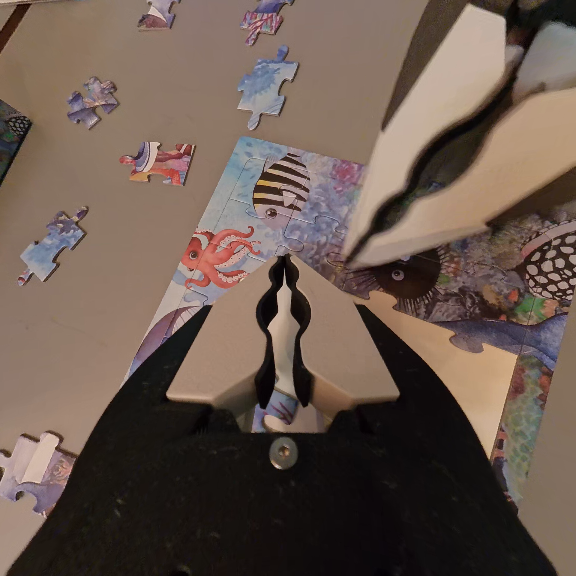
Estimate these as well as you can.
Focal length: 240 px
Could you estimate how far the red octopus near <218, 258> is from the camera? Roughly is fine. 16 cm
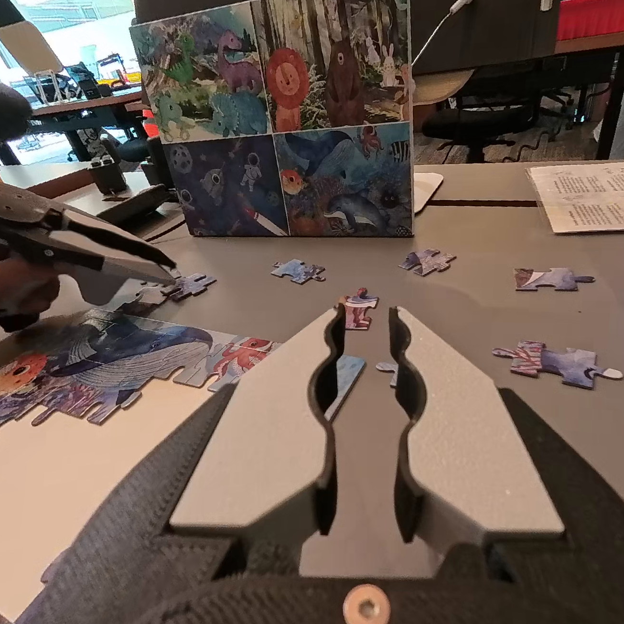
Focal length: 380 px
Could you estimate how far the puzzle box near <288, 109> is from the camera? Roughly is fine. 42 cm
